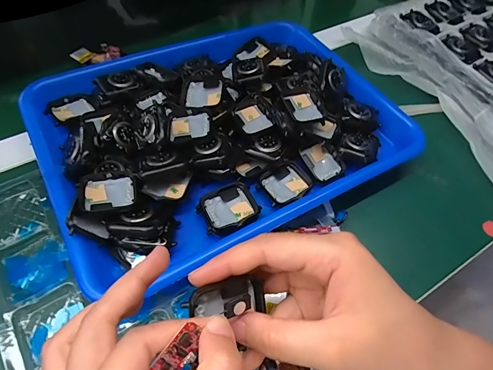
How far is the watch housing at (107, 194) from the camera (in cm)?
27.1
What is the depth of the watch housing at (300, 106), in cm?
33.2
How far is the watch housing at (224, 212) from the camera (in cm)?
28.9
